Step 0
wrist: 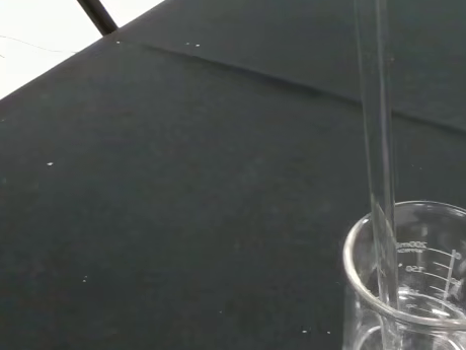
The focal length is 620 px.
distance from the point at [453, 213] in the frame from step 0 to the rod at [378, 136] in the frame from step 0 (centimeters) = 20.6
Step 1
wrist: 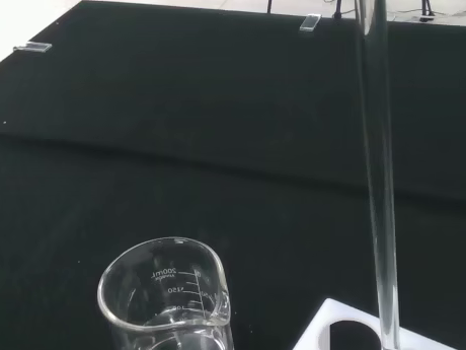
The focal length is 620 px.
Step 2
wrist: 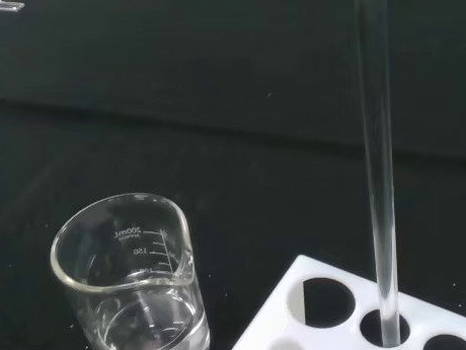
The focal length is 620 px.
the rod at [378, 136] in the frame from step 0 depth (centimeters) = 46.5
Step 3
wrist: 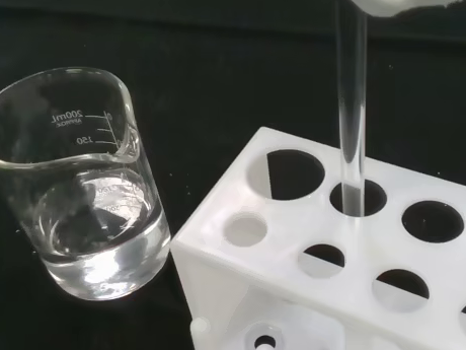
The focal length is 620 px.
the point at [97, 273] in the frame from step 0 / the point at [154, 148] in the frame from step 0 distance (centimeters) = 12.6
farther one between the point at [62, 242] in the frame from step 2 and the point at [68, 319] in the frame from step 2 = point at [68, 319] in the frame from step 2
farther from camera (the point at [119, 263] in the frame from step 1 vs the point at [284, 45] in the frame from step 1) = point at [284, 45] in the frame from step 1
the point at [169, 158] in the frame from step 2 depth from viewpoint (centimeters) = 51.8
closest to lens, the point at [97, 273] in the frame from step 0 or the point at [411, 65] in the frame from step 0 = point at [97, 273] in the frame from step 0
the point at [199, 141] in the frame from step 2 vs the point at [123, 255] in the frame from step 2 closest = point at [123, 255] in the frame from step 2
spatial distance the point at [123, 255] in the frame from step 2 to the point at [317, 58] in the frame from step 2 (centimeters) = 33.8
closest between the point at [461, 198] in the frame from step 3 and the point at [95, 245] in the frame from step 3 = point at [461, 198] in the frame from step 3
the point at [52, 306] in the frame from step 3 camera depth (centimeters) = 32.2
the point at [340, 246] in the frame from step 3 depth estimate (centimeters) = 21.5
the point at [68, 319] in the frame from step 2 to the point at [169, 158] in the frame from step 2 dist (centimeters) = 16.6
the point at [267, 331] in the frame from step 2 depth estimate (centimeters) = 27.0
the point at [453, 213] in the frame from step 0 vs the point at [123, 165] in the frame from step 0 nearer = point at [453, 213] in the frame from step 0
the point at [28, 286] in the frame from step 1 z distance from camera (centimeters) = 47.8
